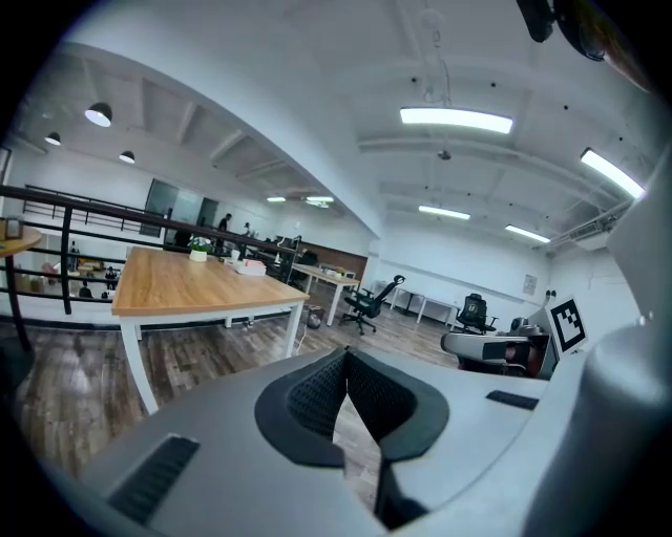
(1) Let me know the depth of pixel 240,143. (in m) A rough figure will do.
Solution: Roughly 3.6 metres.
(2) From where this photo was taken, how far away is pixel 426,143 (m)? A rough figure will do.
Solution: Roughly 2.3 metres.
(3) How far off is pixel 426,143 from pixel 240,143 (m)? A rough figure will do.
Solution: Roughly 5.1 metres.
(4) Please tell me the depth of pixel 372,198 as seen from the camera. (in m) A rough figure will do.
Solution: Roughly 4.2 metres.
(5) How far away from the viewer does pixel 402,123 sit (m)? A rough figure will do.
Solution: Roughly 2.2 metres.
(6) Pixel 307,236 farther than pixel 328,294 by (m)? A rough figure will do.
Solution: Roughly 2.1 metres.
(7) how about pixel 429,227, is it farther than 6.1 metres from the camera
True or false?
Solution: False.
